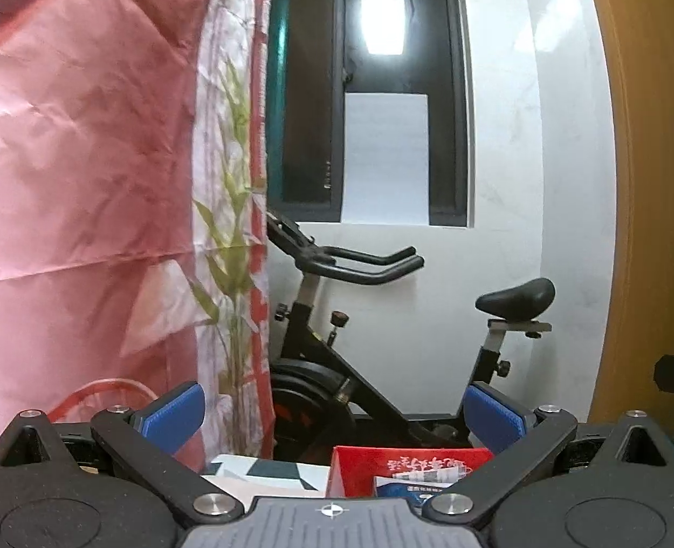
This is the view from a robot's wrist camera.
Of pixel (261, 364) and pixel (487, 146), is the latter farther from the camera? Yes.
I'd like to know the distance between pixel (440, 50) and pixel (272, 370). 1.4 m.
Say which is more distant from the camera: pixel (272, 370) or pixel (95, 311). Pixel (272, 370).
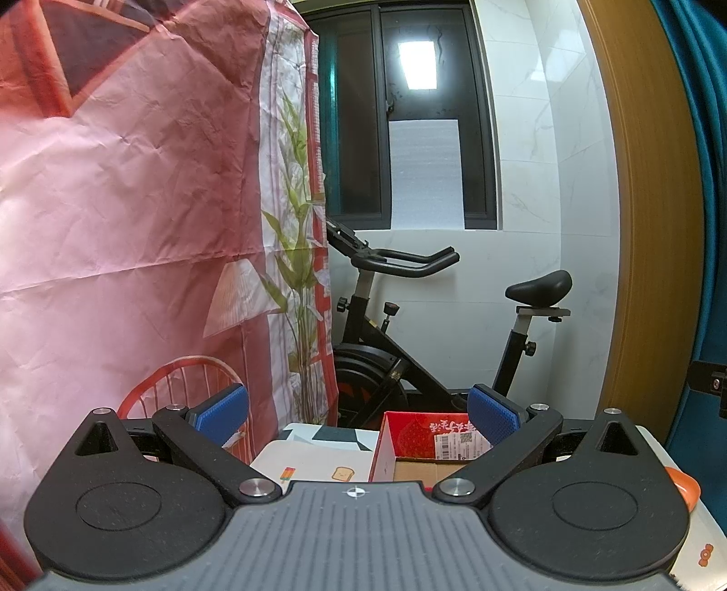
Of pixel (342, 285) and pixel (203, 154), is the latter farther from the camera? No.
I'd like to know the distance between pixel (203, 154) and pixel (432, 124). 1.3 m.
Say which is more distant from the camera: pixel (604, 282) or pixel (432, 124). Pixel (432, 124).
